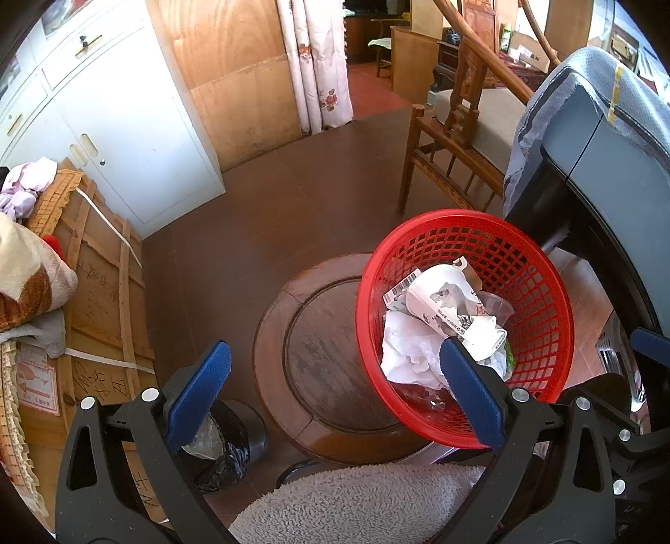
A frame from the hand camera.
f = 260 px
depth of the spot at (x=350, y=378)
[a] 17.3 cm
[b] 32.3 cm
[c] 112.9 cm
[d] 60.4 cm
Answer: b
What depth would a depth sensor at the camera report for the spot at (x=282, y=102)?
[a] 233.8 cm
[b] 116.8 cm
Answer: b
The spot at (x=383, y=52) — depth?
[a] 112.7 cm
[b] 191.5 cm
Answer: b
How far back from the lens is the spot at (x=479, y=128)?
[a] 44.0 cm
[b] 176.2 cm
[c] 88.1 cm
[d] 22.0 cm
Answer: a
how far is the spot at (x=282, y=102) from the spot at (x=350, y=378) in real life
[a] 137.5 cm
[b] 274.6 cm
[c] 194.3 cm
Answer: a
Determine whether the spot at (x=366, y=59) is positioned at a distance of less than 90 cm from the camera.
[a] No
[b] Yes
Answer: a
